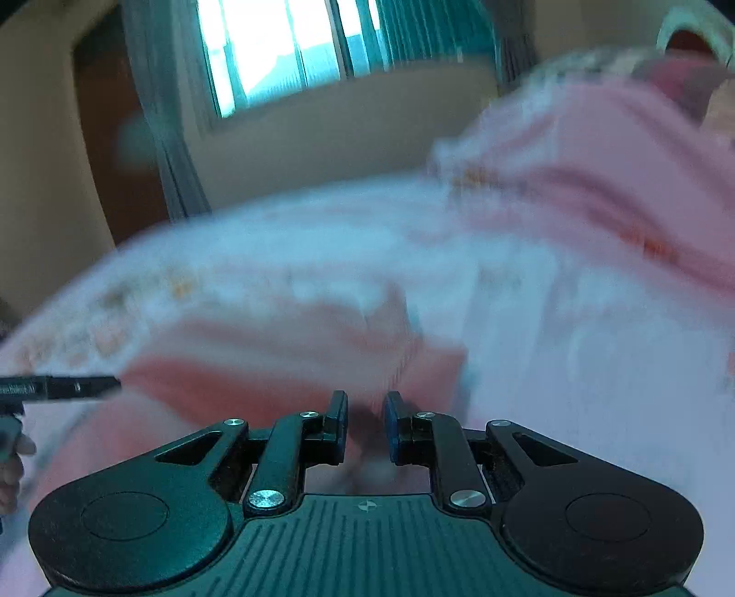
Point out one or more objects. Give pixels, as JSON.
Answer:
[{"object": "window", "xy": [294, 51]}, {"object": "garment", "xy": [276, 368]}]

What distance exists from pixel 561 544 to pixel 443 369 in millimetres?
123

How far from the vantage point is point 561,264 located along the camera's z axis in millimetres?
271

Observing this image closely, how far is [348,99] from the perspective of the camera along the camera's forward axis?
138.2 centimetres

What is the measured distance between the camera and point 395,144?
144.8cm

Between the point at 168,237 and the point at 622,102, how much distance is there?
1046 millimetres

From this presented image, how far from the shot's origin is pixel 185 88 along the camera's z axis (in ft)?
4.72

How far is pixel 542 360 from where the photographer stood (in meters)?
0.19

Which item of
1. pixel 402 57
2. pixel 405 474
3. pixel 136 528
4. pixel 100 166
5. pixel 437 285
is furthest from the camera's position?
pixel 100 166

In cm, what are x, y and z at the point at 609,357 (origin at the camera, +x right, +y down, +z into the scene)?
(15.1, 2.6, 17.5)

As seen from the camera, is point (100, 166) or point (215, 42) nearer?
point (215, 42)

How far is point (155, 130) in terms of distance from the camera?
1434 mm

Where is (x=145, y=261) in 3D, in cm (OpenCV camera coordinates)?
(-50.8, -12.8, 65.6)

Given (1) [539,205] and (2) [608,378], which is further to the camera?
(1) [539,205]

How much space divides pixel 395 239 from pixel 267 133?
151.4cm

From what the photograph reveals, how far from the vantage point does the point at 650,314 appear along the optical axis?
0.20 meters

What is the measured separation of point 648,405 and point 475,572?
6.84 inches

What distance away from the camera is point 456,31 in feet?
3.85
